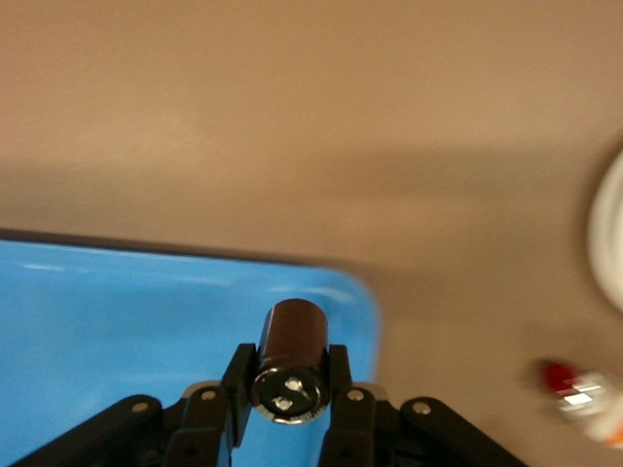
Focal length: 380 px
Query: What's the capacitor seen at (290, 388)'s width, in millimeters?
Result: Approx. 25 mm.
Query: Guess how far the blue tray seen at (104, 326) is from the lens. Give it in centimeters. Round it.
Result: Approx. 26 cm.
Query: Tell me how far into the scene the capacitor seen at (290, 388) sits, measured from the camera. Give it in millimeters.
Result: Approx. 133 mm.
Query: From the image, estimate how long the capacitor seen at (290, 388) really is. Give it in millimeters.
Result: Approx. 52 mm.
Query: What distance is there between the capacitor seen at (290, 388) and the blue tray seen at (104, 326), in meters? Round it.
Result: Approx. 0.18 m.
